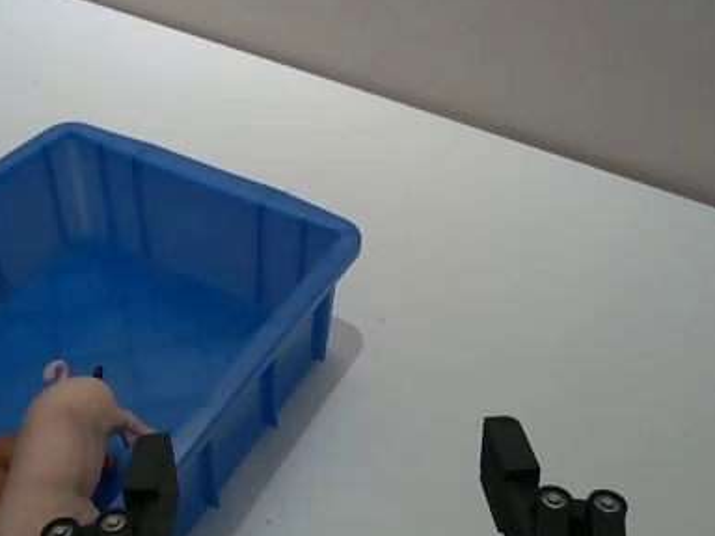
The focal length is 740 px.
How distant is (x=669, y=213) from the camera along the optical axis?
19.51 inches

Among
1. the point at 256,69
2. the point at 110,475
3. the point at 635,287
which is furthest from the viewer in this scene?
the point at 256,69

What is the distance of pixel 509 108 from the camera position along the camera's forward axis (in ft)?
1.79

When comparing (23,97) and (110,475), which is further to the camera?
(23,97)

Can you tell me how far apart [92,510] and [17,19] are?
51.2cm

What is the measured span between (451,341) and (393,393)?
0.163ft

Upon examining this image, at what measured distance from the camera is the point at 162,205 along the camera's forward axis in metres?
0.38

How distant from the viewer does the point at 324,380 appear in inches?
14.19

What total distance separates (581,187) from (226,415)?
33.6 cm

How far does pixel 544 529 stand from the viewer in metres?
0.15

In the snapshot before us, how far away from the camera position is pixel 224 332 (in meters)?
0.37

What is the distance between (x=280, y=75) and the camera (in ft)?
1.93

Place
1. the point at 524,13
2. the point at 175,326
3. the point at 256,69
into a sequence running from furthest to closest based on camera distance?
1. the point at 256,69
2. the point at 524,13
3. the point at 175,326

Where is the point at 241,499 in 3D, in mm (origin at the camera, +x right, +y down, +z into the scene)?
(-49, 98, 307)

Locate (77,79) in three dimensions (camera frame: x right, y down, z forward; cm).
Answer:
(-21.7, -14.7, 55.2)

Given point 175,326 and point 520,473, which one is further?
point 175,326

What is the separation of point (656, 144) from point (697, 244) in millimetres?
82

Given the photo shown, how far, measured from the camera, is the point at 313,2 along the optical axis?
56.7 centimetres

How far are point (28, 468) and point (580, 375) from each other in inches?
10.36

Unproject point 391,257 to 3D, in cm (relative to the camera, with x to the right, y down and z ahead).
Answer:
(2.0, -0.6, 43.4)

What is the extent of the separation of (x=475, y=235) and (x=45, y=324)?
0.26 m

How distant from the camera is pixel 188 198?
14.38 inches

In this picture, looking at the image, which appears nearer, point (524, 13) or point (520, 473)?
point (520, 473)
